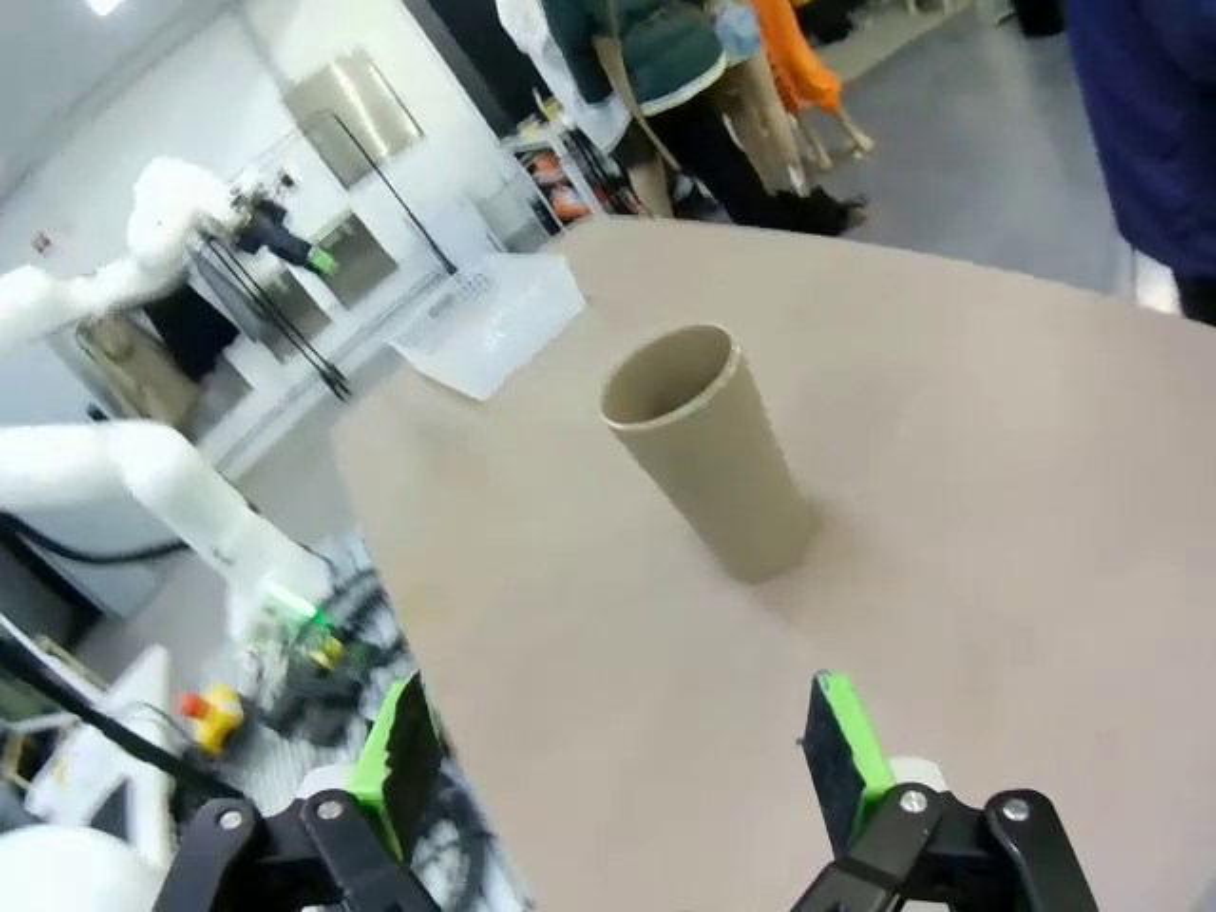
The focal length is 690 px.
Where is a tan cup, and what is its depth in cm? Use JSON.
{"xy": [665, 380], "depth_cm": 41.2}
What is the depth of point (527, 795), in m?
0.415
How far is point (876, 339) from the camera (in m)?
0.547
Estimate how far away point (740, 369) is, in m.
0.349
